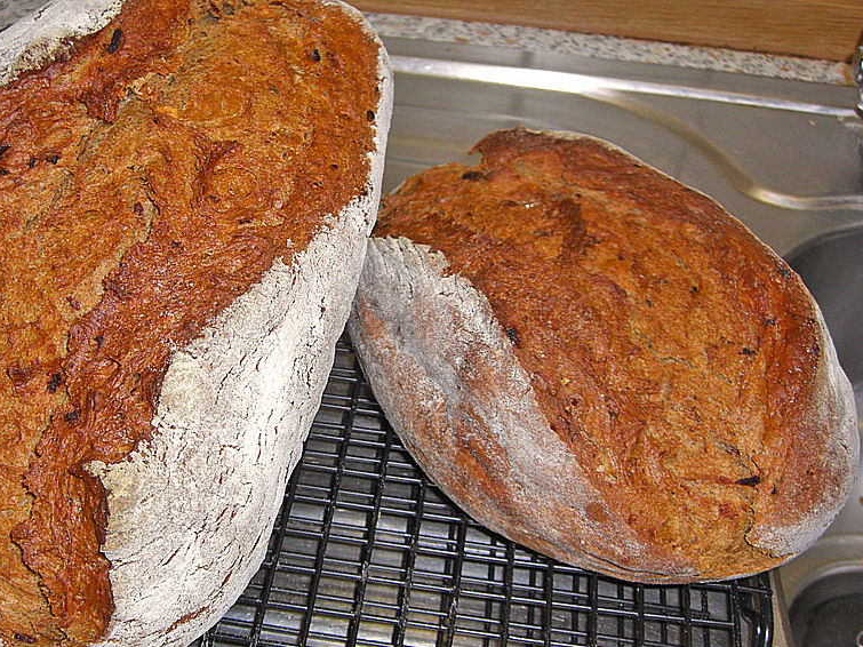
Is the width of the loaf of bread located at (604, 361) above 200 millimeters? no
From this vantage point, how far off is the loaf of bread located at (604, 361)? roughly 18.9 inches
